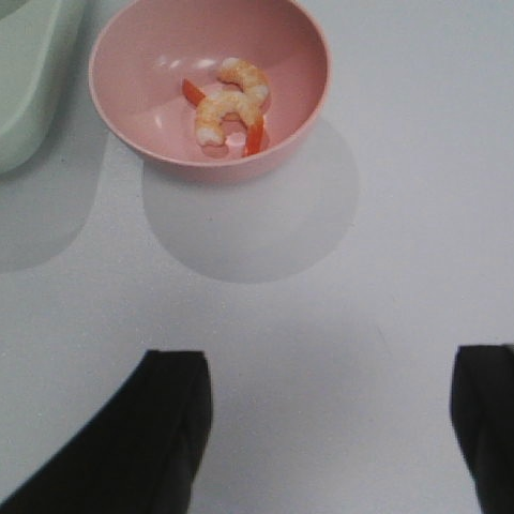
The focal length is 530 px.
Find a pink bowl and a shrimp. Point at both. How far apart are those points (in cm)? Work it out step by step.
Pink bowl: pixel (156, 43), depth ≈ 32.9 cm
Shrimp: pixel (235, 70), depth ≈ 34.6 cm
Offset across the image ≈ 4.7 cm
Depth offset = 34.6 - 32.9 = 1.7 cm
Straight-line distance = √(offset across the image² + depth offset²) = √(4.7² + 1.7²) = 5.0 cm
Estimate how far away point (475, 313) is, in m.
0.313
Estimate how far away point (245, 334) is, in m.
0.300
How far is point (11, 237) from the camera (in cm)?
31.5
